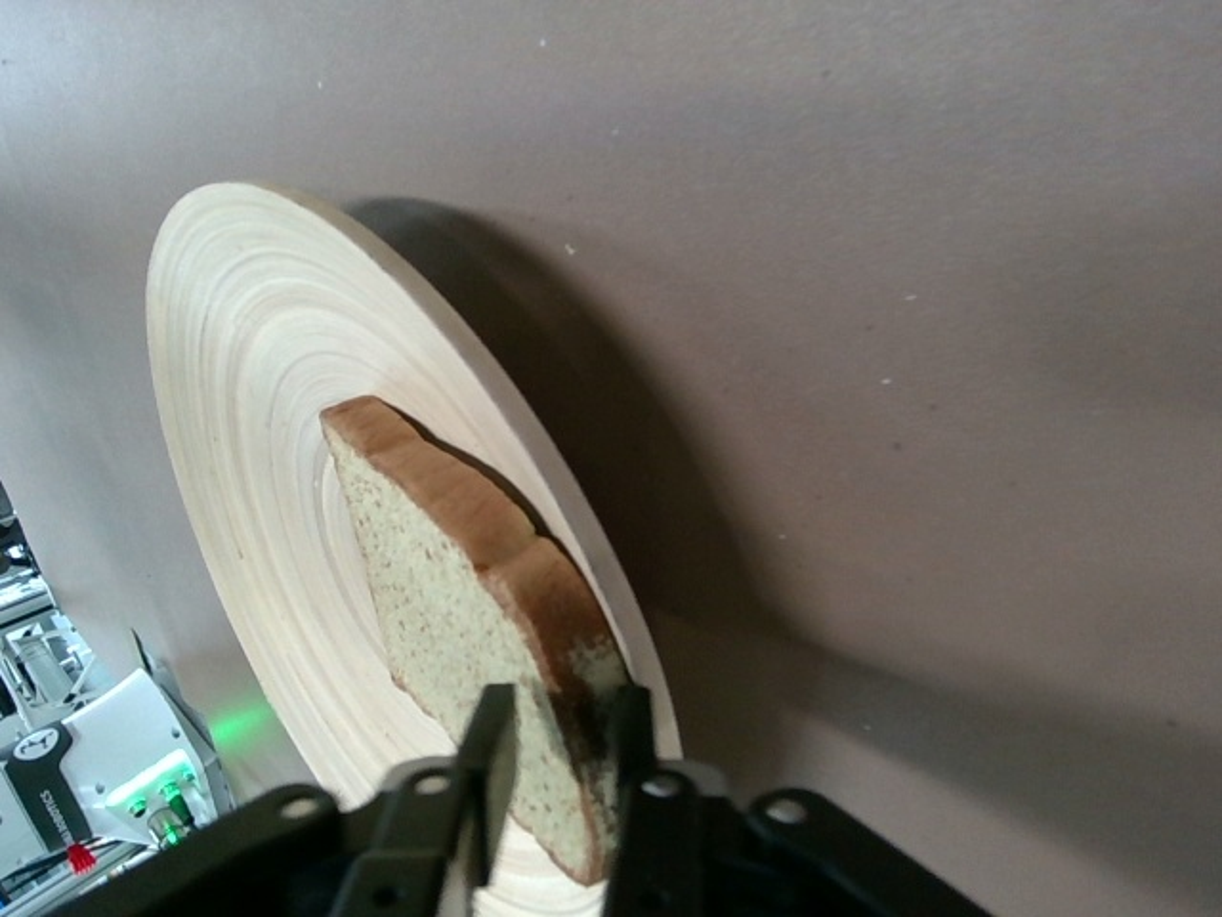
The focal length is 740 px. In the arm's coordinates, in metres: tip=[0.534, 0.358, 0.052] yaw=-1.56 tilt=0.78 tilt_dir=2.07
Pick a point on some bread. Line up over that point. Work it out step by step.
Bread: at (482, 602)
Where the gripper would land: (567, 730)
Gap right in the picture ≈ -0.024 m
Gap up in the picture ≈ 0.024 m
Picture right, in the arm's axes = (cos(yaw), sin(yaw)) = (cos(-1.56), sin(-1.56)) = (0.011, -1.000)
Picture up, in the arm's axes = (-sin(yaw), cos(yaw)) = (1.000, 0.011)
Move = gap right × picture right + gap up × picture up = -0.024 × (0.011, -1.000) + 0.024 × (1.000, 0.011) = (0.024, 0.024) m
Goal = tip + move = (0.534, 0.358) + (0.024, 0.024) = (0.558, 0.382) m
Length of the move = √(0.024² + 0.024²) = 0.034 m
Lined up to begin with (within 0.02 m)? 0.034 ≥ 0.02, so no
